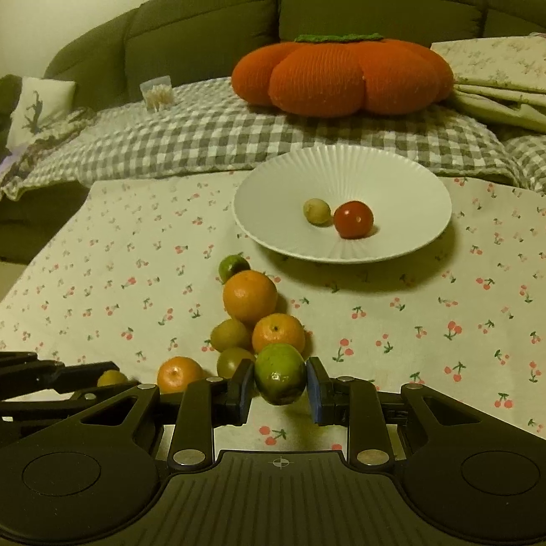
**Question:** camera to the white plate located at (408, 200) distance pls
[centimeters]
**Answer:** Roughly 29.2cm from the viewpoint.

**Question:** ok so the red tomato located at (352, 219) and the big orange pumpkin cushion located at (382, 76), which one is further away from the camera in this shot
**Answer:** The big orange pumpkin cushion is deeper.

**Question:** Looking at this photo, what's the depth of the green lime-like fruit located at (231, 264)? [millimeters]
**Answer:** About 252mm.

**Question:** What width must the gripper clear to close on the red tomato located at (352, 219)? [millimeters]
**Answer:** Just about 36mm.

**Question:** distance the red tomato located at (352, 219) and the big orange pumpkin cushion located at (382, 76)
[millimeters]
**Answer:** That's roughly 216mm.

